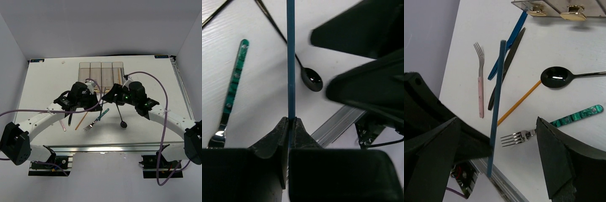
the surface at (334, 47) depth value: 15.3cm
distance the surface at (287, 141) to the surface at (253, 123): 18.2cm
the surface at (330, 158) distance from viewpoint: 3.3cm
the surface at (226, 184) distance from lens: 3.1cm
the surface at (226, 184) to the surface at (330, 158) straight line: 2.1cm
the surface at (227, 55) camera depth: 24.2cm
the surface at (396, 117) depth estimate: 9.8cm
